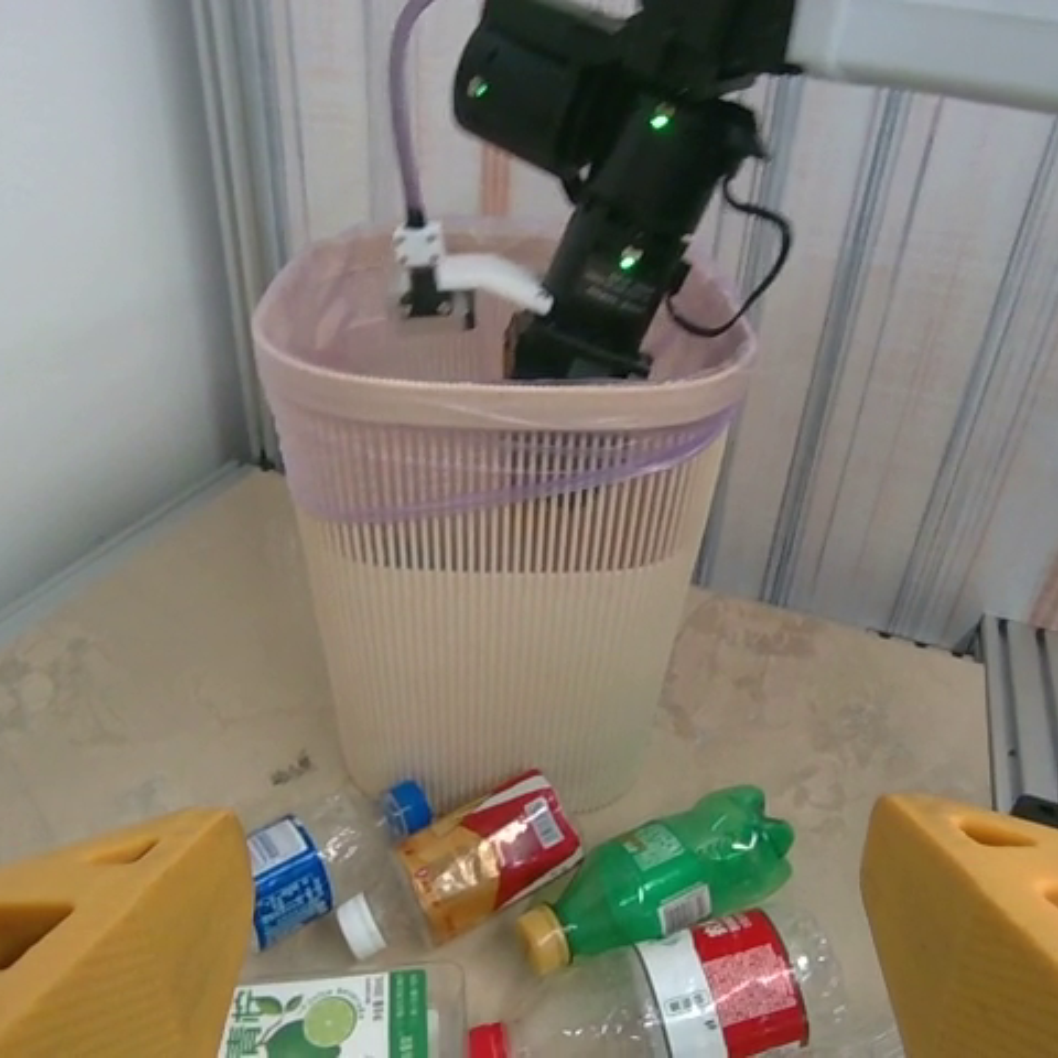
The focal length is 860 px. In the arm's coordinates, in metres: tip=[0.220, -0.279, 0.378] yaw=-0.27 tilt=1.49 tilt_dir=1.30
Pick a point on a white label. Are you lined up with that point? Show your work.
White label: at (686, 909)
Going straight down, the gripper lands: below the image
Gap right in the image ≈ 0.084 m
Gap up in the image ≈ 0.214 m
Image right, in the arm's axes = (cos(yaw), sin(yaw)) = (cos(-0.27), sin(-0.27)) = (0.964, -0.267)
Image up, in the arm's axes = (-sin(yaw), cos(yaw)) = (0.267, 0.964)
Move = gap right * image right + gap up * image up = 0.084 * (0.964, -0.267) + 0.214 * (0.267, 0.964) = (0.138, 0.184) m
New position = tip + move = (0.220, -0.279) + (0.138, 0.184) = (0.358, -0.095) m
Length of the move = sqrt(0.138^2 + 0.184^2) = 0.230 m
Lined up (within 0.02 m)? 0.230 >= 0.02, so no
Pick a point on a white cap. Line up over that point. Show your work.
White cap: at (362, 935)
Going straight down, the gripper lands: below the image
Gap right in the image ≈ -0.082 m
Gap up in the image ≈ 0.206 m
Image right, in the arm's axes = (cos(yaw), sin(yaw)) = (cos(-0.27), sin(-0.27)) = (0.964, -0.267)
Image up, in the arm's axes = (-sin(yaw), cos(yaw)) = (0.267, 0.964)
Move = gap right * image right + gap up * image up = -0.082 * (0.964, -0.267) + 0.206 * (0.267, 0.964) = (-0.024, 0.220) m
New position = tip + move = (0.220, -0.279) + (-0.024, 0.220) = (0.196, -0.059) m
Length of the move = sqrt((-0.024)^2 + 0.220^2) = 0.221 m
Lined up before moving (within 0.02 m)? 0.221 >= 0.02, so no
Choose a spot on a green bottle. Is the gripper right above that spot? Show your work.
Green bottle: at (710, 860)
Going straight down, the gripper lands: below the image
Gap right in the image ≈ 0.098 m
Gap up in the image ≈ 0.236 m
Image right, in the arm's axes = (cos(yaw), sin(yaw)) = (cos(-0.27), sin(-0.27)) = (0.964, -0.267)
Image up, in the arm's axes = (-sin(yaw), cos(yaw)) = (0.267, 0.964)
Move = gap right * image right + gap up * image up = 0.098 * (0.964, -0.267) + 0.236 * (0.267, 0.964) = (0.157, 0.201) m
New position = tip + move = (0.220, -0.279) + (0.157, 0.201) = (0.377, -0.078) m
Length of the move = sqrt(0.157^2 + 0.201^2) = 0.255 m
Lined up (within 0.02 m)? 0.255 >= 0.02, so no
